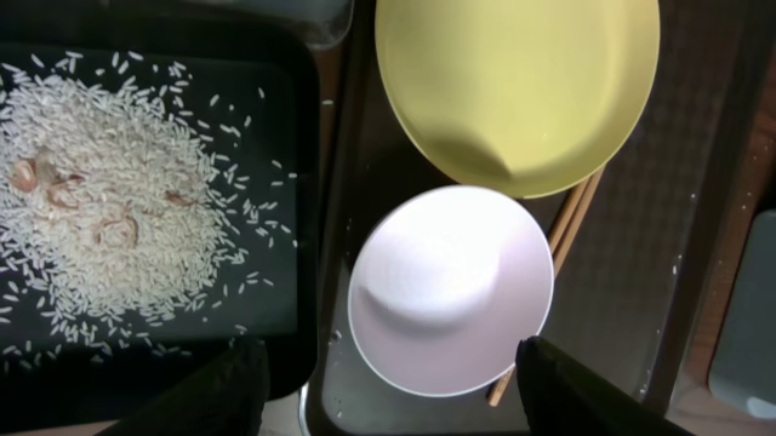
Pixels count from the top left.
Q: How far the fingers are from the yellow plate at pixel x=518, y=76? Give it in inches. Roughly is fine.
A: 8 in.
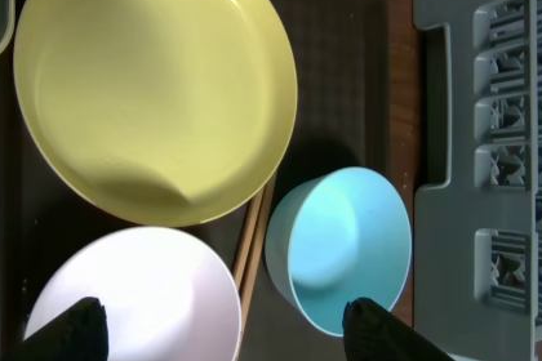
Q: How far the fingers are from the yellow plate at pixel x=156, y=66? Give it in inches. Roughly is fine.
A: 8 in.
